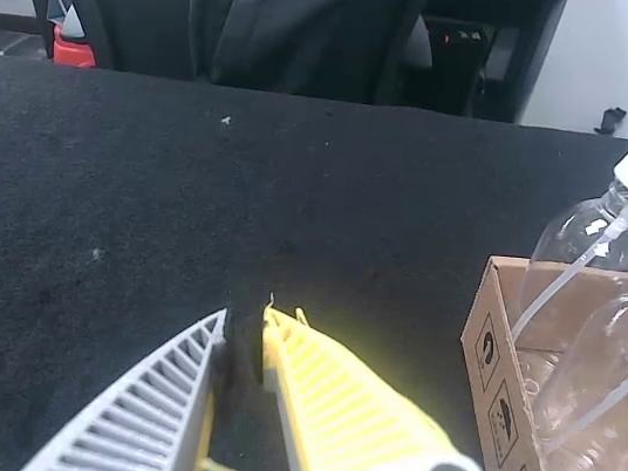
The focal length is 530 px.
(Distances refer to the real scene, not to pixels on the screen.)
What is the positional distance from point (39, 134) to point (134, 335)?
19.7 cm

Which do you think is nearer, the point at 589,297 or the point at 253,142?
the point at 589,297

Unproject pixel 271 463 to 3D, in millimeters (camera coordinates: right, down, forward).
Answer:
(-16, 85, 200)

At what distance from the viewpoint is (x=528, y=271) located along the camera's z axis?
0.642 ft

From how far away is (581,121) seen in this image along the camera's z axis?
1613 millimetres

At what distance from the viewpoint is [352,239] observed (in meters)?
0.299

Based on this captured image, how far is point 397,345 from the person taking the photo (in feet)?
0.807

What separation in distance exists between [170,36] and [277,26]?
15.5 cm

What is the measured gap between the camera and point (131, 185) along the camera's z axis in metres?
0.322

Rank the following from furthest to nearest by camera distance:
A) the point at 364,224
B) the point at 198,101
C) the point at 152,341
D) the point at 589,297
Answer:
the point at 198,101, the point at 364,224, the point at 152,341, the point at 589,297

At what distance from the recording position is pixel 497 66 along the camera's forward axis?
1.581 m

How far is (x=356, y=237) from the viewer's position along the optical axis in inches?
11.82

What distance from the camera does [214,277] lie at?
26.8 centimetres

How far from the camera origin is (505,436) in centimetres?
18.7

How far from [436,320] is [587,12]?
59.14 inches

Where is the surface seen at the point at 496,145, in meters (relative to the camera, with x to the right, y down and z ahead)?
(0.129, -0.064, 0.386)

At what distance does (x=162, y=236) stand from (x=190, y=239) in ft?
0.051

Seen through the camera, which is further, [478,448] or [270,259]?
[270,259]

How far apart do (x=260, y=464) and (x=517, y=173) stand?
0.258 metres

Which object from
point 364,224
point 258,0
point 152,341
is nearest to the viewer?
point 152,341

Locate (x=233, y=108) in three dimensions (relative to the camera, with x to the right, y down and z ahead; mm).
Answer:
(-61, -97, 403)

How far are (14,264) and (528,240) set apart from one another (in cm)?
27.8

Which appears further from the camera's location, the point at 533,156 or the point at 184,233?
the point at 533,156
